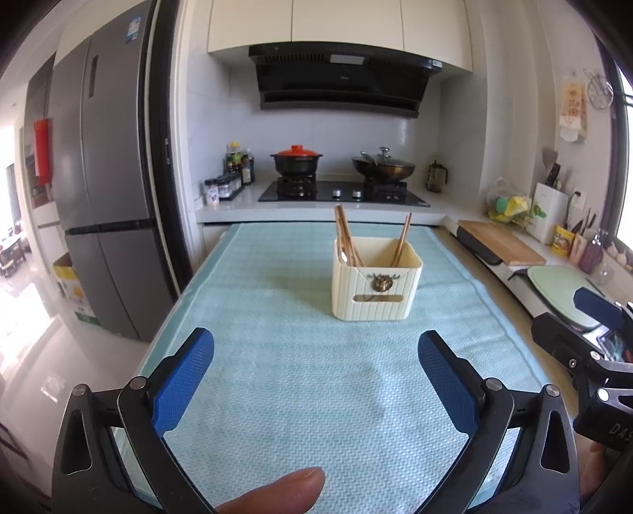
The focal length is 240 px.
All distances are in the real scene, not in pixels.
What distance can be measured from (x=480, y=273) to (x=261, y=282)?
2.102ft

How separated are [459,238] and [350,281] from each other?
61.2 cm

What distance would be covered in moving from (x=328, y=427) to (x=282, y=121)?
1425 millimetres

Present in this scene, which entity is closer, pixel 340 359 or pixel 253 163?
pixel 340 359

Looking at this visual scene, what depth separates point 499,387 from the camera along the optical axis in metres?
0.06

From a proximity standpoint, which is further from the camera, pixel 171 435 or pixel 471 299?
pixel 471 299

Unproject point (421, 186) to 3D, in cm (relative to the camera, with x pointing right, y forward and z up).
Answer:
(68.0, 140.7, 48.1)

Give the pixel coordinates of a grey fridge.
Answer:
(99, 197)

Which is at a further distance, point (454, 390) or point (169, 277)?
point (169, 277)

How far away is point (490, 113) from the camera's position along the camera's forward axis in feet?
2.45

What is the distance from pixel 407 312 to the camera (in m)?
0.47

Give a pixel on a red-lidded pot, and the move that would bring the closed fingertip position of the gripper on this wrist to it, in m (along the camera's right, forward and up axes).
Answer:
(297,159), offset (-0.077, 0.903, 0.493)

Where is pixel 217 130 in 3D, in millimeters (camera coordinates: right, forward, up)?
(-493, 1044, 668)

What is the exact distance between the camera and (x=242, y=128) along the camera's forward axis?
1241 millimetres

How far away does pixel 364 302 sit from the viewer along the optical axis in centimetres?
45.0

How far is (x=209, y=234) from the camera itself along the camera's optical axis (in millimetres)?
956

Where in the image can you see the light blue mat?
[276, 356]

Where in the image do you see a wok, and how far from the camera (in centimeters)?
[383,168], 99.9 centimeters

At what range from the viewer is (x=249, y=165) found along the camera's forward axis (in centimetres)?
126.8

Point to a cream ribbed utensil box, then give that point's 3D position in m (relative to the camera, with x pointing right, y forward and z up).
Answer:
(376,288), at (0.111, 0.428, -0.048)

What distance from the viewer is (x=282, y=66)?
2.988 feet

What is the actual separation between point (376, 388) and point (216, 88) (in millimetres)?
1345
